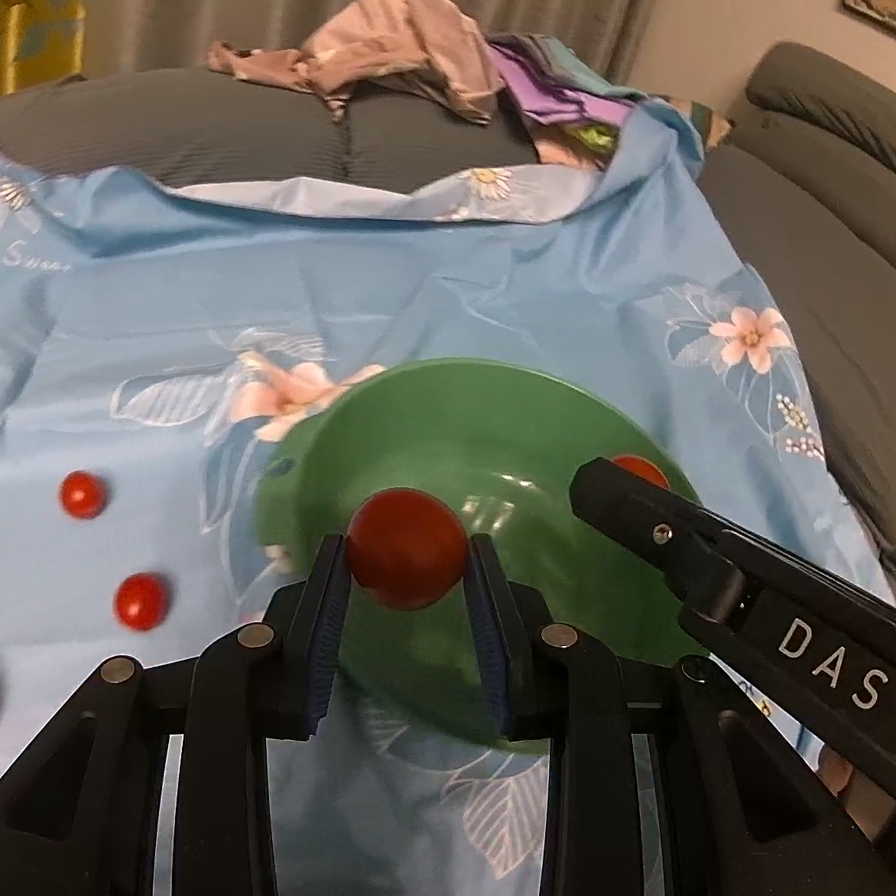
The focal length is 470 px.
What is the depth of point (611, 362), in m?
0.457
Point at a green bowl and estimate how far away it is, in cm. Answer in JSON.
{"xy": [491, 429], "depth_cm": 27.9}
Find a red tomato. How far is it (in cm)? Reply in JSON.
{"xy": [404, 550], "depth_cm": 10.8}
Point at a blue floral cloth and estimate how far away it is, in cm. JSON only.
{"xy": [261, 298], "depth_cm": 39.1}
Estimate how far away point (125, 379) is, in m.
0.267
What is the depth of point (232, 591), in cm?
21.1
